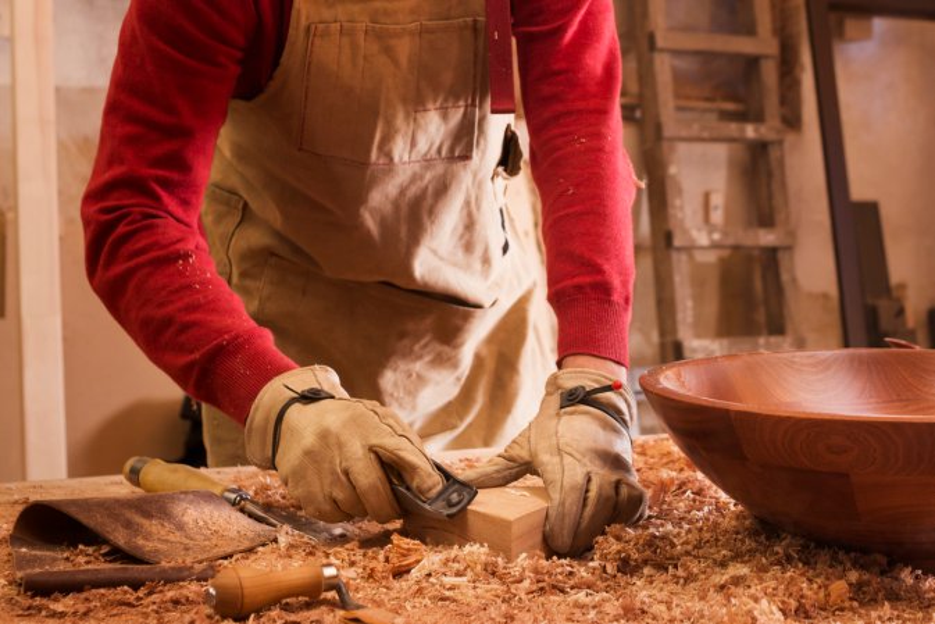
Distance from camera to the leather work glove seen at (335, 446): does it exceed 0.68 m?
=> Yes.
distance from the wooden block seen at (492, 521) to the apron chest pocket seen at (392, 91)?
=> 0.55 m.
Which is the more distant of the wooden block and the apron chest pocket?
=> The apron chest pocket.
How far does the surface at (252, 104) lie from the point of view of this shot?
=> 1.52 m.
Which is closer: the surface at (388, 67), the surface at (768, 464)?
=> The surface at (768, 464).
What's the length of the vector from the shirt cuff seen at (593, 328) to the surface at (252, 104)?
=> 0.45 m.
